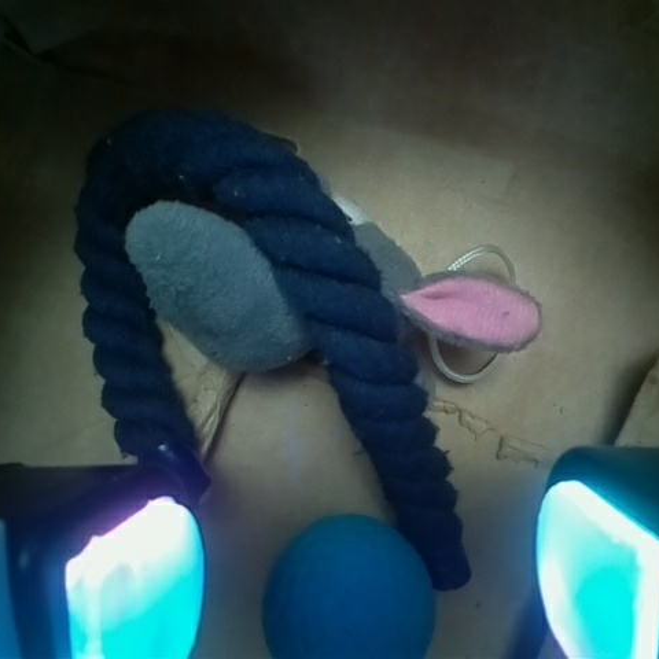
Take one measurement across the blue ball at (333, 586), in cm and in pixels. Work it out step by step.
True span ~ 3.7 cm
Endpoints: (267, 586), (431, 586)
Apparent span = 431 - 267 = 164 px
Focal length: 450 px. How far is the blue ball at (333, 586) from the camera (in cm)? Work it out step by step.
Distance from the camera = focal length * true span / apparent span = 450 * 3.7 / 164 = 10.2 cm
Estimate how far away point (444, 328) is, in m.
0.091
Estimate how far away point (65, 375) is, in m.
0.127
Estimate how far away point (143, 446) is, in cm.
10.5
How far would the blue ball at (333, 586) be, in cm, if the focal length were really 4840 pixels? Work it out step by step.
Distance from the camera = focal length * true span / apparent span = 4840 * 3.7 / 164 = 109.2 cm
